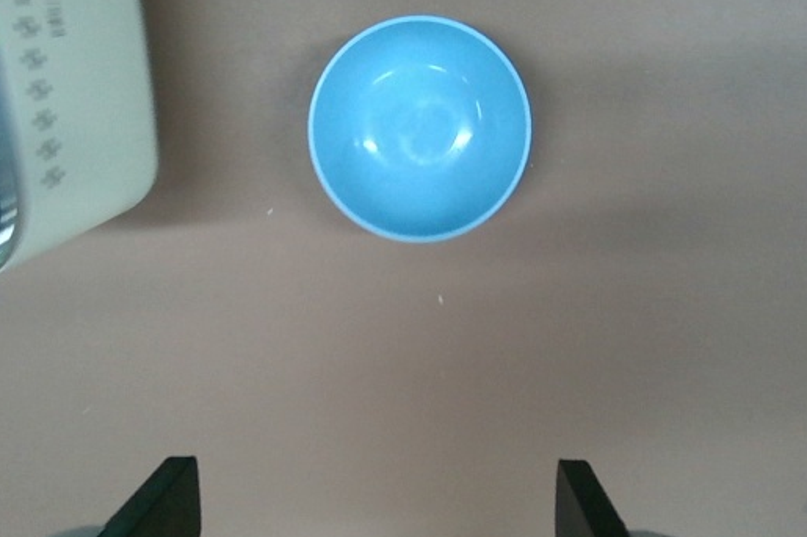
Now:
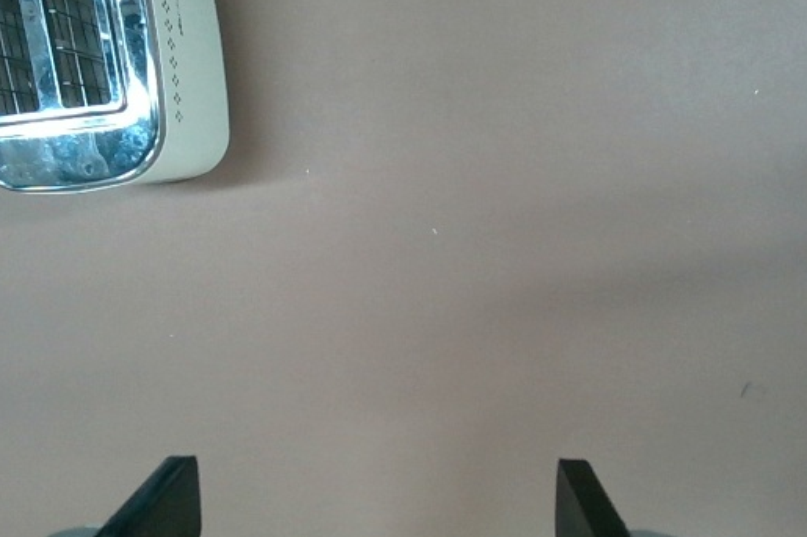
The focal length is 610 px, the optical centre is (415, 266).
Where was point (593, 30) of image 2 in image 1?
[685, 39]
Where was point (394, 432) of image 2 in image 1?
[373, 532]
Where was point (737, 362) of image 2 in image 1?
[806, 471]
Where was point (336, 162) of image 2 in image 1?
[310, 201]
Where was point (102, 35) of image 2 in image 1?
out of view
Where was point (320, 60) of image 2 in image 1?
[292, 57]
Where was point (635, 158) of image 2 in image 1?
[718, 219]
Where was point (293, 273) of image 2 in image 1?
[250, 341]
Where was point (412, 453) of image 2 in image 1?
out of view
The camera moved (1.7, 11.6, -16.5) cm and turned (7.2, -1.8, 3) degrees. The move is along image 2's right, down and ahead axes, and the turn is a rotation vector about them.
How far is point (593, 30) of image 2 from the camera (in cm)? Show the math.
Match in image 1: (685, 39)
Lens distortion: small
Corrected for the turn = (685, 39) rotated by (-7.2, 1.8, -3) degrees = (687, 107)
Shift in x = 687 - 593 = 94 px
Pixels from centre = 687 - 415 = 272 px
Depth = (focal length * move right - pixels from centre * move ahead) / shift = (610 * 1.7 - 272 * (-16.5)) / 94 = (1037 - (-4488)) / 94 = 5525 / 94 = 58.8 cm
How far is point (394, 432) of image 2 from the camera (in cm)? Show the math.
Match in image 1: (373, 532)
Lens distortion: small
Corrected for the turn = (373, 532) rotated by (-7.2, 1.8, -3) degrees = (407, 630)
Shift in y = 630 - 432 = 198 px
Pixels from centre = 630 - 266 = 364 px
Depth = (focal length * move down - pixels from centre * move ahead) / shift = (610 * 11.6 - 364 * (-16.5)) / 198 = (7076 - (-6006)) / 198 = 13082 / 198 = 66.1 cm
